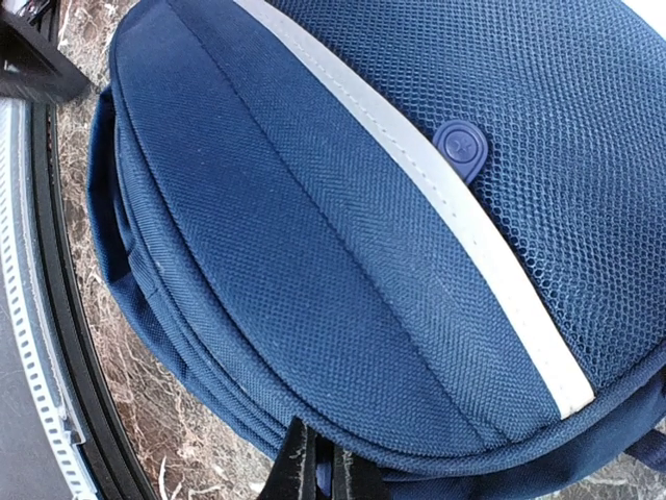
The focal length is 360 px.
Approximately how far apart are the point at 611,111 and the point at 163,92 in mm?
136

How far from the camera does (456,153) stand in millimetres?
88

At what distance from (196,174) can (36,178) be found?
29.7cm

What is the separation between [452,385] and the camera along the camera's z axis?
0.243 ft

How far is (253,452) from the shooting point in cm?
19.4

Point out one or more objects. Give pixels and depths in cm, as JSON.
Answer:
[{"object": "bag", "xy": [312, 240], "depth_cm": 8.7}]

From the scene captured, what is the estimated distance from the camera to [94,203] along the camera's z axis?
0.140 metres

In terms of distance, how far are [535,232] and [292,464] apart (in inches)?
3.22

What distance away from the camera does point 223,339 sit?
0.085 meters

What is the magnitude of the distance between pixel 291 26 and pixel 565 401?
132 mm

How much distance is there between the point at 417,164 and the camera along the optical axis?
0.085 m

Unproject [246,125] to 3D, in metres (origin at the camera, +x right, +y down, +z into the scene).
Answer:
(-0.022, -0.035, 0.096)

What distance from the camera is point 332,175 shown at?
0.292 ft

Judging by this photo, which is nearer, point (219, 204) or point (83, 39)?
point (219, 204)

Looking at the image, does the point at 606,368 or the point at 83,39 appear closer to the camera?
the point at 606,368

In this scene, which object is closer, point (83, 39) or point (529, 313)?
point (529, 313)

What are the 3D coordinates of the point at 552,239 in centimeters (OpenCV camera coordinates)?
(6.0, -0.3, 8.1)

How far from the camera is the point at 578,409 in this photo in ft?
0.203
